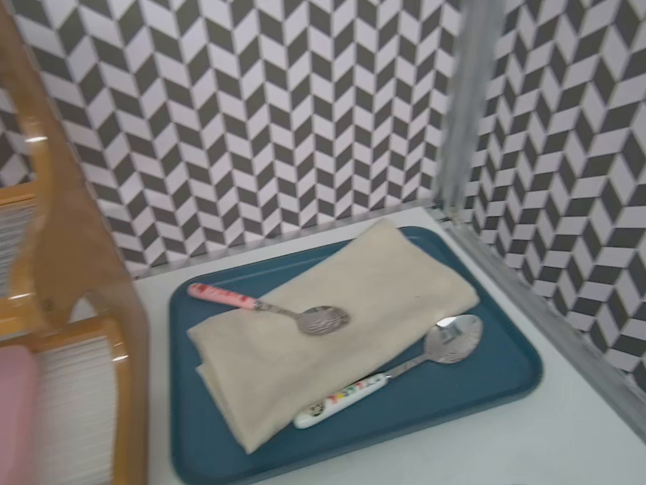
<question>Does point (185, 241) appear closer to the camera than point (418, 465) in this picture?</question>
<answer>Nope.</answer>
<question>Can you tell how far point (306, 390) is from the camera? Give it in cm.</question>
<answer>30.6</answer>
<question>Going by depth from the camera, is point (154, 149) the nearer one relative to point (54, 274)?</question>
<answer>Nope.</answer>
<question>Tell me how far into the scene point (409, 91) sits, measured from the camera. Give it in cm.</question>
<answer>49.7</answer>
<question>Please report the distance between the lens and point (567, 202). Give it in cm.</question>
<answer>41.6</answer>
